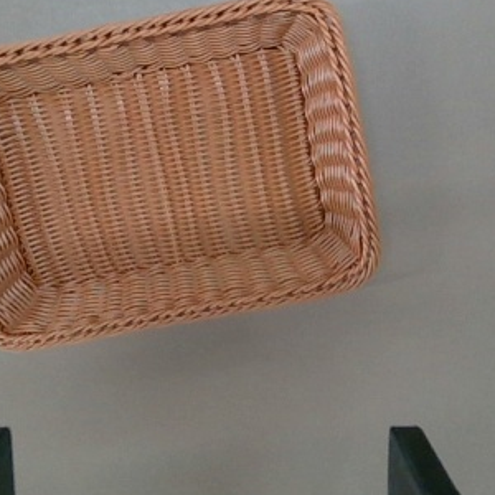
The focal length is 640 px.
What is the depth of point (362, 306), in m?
0.587
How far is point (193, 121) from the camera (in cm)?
55.3
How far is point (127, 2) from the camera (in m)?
0.536
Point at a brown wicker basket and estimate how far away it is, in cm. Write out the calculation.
Location: (159, 169)
Endpoints: (118, 25), (175, 321)
Size in pixels = sqrt((175 - 118)**2 + (321 - 25)**2) = 301 px
Real size ~ 23.9 cm
Distance = focal length * real size / size in pixels = 640 * 23.9 / 301 = 50.8 cm
